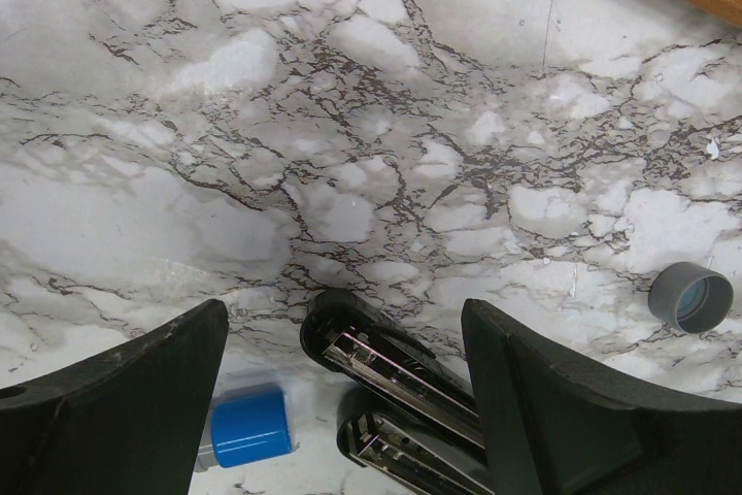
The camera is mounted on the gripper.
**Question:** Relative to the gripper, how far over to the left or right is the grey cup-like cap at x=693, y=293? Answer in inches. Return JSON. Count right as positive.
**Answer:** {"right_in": 6.8}

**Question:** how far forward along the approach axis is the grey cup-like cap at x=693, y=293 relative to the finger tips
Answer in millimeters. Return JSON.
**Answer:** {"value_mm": 45}

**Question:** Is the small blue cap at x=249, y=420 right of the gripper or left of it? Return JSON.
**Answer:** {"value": "left"}

